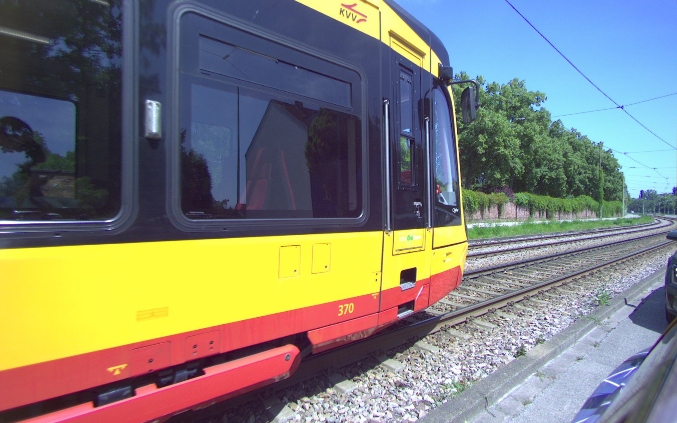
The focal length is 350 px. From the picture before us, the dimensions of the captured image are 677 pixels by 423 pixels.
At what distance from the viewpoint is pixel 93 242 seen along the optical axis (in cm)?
167

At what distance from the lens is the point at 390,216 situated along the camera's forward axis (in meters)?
3.03

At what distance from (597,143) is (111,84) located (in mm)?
87860

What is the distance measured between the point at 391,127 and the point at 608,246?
1655 centimetres

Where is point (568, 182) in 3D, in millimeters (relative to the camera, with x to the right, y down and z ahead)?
(40866, -4184, 60888)

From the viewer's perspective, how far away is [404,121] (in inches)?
133

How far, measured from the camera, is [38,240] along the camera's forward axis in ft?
4.97

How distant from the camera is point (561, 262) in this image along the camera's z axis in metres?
10.2

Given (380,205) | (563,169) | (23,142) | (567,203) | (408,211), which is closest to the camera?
(23,142)

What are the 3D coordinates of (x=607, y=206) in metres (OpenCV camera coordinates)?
(49.94, -0.12, 64.02)

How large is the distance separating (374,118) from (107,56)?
197 cm

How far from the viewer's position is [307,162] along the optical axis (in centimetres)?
340

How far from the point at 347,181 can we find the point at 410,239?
106cm

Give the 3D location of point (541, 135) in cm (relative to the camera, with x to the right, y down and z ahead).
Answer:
(2541, -848, 4292)

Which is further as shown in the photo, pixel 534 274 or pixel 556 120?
pixel 556 120

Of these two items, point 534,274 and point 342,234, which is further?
point 534,274

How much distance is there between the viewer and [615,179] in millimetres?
73750

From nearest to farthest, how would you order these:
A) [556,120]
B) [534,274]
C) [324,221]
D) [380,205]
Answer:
[324,221]
[380,205]
[534,274]
[556,120]

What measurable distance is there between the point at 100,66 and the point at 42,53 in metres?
0.22

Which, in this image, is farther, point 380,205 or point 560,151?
point 560,151

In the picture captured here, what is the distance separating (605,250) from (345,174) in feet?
49.7

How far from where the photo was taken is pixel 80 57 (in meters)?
1.68

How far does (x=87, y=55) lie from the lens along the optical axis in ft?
5.49
